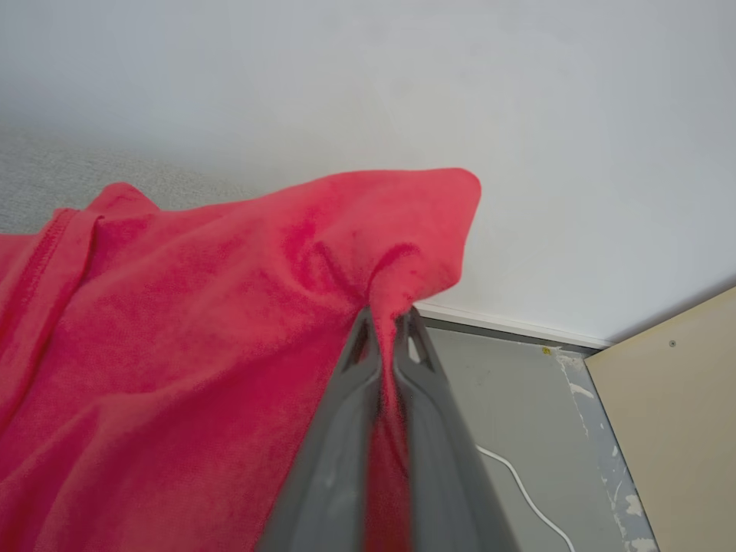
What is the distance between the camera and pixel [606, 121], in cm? 39.1 centimetres.
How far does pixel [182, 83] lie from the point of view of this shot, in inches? It's roughly 12.9 inches from the lens.
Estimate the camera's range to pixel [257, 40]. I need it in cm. 30.7 centimetres, roughly.
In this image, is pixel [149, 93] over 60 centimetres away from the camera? No
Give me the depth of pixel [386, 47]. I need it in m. About 0.320 metres from the camera.
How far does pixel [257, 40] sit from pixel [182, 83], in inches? My estimate is 2.9 inches.
